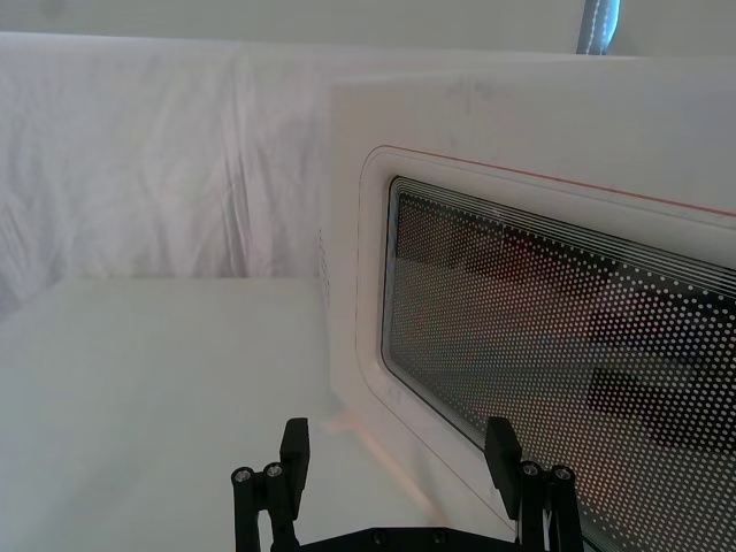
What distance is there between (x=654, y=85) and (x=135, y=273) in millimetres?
684

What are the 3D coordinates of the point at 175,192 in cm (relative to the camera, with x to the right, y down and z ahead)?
(-27.3, -11.8, 63.4)

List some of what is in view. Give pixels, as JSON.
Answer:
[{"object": "door", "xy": [552, 323]}]

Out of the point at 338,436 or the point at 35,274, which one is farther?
the point at 35,274

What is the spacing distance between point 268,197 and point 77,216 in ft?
0.871

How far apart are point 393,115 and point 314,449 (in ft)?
0.792

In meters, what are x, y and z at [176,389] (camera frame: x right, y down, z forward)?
(-0.170, 0.098, 0.396)

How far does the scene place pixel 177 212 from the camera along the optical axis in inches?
25.35

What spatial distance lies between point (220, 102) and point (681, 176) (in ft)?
1.928

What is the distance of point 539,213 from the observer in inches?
7.02

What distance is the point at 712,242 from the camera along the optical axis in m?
0.132

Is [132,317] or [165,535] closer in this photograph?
[165,535]

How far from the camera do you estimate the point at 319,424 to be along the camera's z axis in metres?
0.363

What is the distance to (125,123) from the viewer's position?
1.961ft

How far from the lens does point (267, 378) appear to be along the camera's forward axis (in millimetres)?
414

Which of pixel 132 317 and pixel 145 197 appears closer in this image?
pixel 132 317

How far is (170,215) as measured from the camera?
0.644 metres

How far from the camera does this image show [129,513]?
28.2cm
